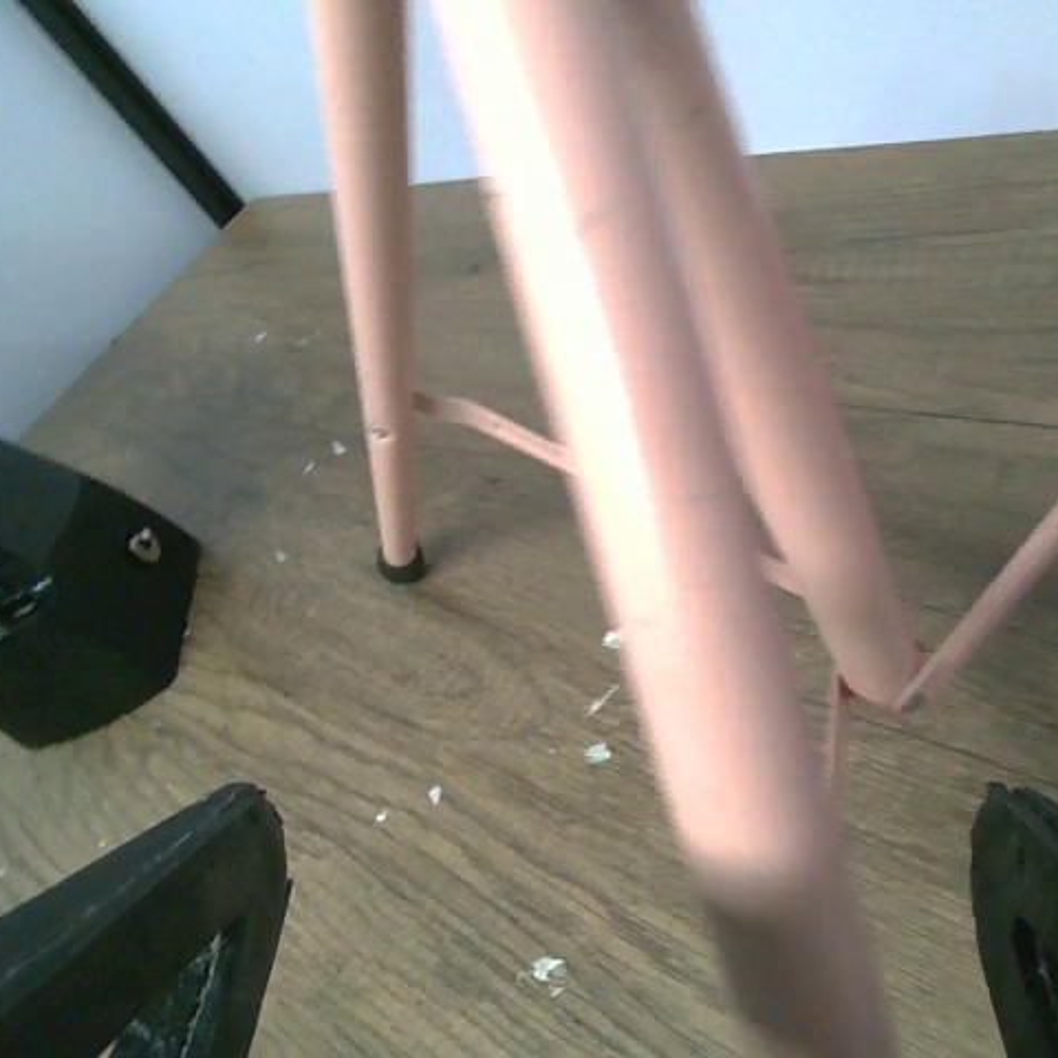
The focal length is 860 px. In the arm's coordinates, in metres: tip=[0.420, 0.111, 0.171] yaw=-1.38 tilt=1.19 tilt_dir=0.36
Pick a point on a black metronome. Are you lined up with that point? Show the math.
Black metronome: pixel (54, 585)
Spot straight below the gripper: below the image
Gap right in the image ≈ -0.309 m
Gap up in the image ≈ 0.188 m
Image right, in the arm's axes = (cos(yaw), sin(yaw)) = (cos(-1.38), sin(-1.38)) = (0.190, -0.982)
Image up, in the arm's axes = (-sin(yaw), cos(yaw)) = (0.982, 0.190)
Move = gap right · image right + gap up · image up = -0.309 · (0.190, -0.982) + 0.188 · (0.982, 0.190) = (0.126, 0.339) m
New position = tip + move = (0.420, 0.111) + (0.126, 0.339) = (0.546, 0.450) m
Distance to move = √(0.126² + 0.339²) = 0.362 m
Lined up (within 0.02 m)? 0.362 ≥ 0.02, so no
